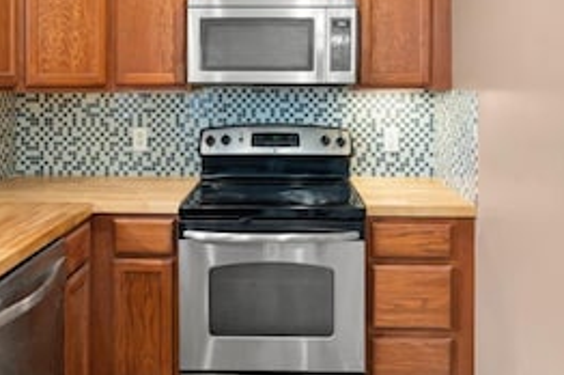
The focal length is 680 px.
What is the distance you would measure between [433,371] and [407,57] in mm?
1340

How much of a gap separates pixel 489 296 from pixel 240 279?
3.09ft

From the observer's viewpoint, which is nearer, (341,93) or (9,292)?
(9,292)

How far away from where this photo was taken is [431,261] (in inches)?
114

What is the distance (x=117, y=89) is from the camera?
3128 mm

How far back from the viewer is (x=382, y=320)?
9.57ft

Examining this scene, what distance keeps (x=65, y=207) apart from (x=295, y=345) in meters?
1.06

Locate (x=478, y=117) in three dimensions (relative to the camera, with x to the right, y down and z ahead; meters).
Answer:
(0.75, -0.28, 2.70)

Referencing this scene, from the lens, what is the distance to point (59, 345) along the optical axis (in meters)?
2.42

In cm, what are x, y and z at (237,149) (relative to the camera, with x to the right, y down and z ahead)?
(-22, -19, 333)

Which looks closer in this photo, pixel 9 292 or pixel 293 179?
pixel 9 292

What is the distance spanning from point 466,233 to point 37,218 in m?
1.68

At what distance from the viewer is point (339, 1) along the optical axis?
297 cm

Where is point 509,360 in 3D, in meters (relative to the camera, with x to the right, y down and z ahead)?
(0.75, 0.57, 2.48)

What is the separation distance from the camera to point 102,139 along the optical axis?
3431 millimetres

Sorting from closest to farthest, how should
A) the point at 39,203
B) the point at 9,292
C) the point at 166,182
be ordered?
the point at 9,292
the point at 39,203
the point at 166,182

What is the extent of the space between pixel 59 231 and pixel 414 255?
1407mm

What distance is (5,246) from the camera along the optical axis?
202 centimetres

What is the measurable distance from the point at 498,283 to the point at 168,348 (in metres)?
1.31

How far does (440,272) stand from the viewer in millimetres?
2899

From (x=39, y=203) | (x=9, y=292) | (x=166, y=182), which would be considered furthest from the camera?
(x=166, y=182)

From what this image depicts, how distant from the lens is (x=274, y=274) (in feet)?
9.20
